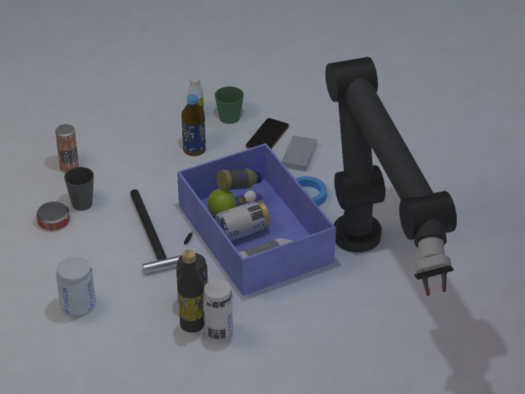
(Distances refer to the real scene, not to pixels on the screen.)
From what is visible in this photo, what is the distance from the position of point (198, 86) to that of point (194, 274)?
831mm

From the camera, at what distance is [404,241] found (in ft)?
11.834

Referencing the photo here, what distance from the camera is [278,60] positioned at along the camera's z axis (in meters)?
4.228

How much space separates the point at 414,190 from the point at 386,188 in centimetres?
58.7

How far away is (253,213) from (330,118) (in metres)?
0.550

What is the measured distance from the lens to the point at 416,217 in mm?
3130

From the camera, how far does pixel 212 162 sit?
144.36 inches

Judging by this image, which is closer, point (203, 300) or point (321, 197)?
point (203, 300)

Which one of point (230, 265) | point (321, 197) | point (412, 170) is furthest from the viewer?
point (321, 197)

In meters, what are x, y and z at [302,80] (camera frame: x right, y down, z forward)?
(0.118, -0.347, 4.150)

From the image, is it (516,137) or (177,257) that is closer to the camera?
(177,257)

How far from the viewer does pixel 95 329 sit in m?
3.370

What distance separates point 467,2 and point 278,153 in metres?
0.983

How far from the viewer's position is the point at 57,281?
3.353 meters

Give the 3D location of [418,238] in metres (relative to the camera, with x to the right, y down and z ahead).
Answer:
(0.350, 0.093, 3.132)

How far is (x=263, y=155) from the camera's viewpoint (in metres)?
3.741

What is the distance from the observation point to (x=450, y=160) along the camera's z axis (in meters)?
3.860
